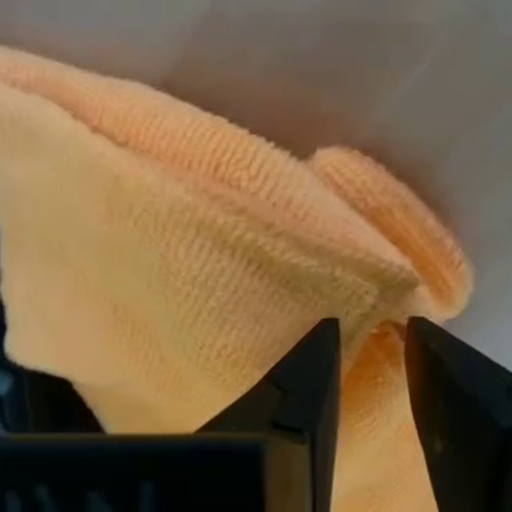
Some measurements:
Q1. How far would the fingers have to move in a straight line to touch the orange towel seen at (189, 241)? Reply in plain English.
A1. 5.0 cm.

